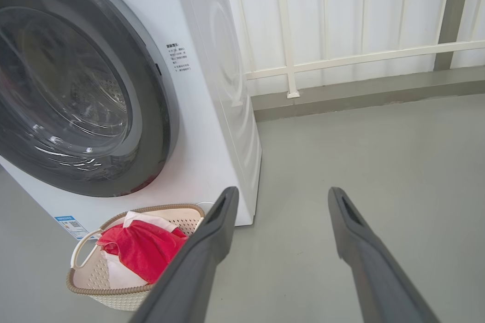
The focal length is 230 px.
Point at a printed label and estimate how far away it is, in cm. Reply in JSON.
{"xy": [68, 222], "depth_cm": 71.9}
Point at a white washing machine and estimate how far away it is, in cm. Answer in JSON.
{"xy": [119, 131], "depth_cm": 55.0}
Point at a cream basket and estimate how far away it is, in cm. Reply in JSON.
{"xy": [88, 275], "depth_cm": 55.2}
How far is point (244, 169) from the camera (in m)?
0.685
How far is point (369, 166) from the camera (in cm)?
90.4
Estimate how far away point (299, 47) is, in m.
1.371
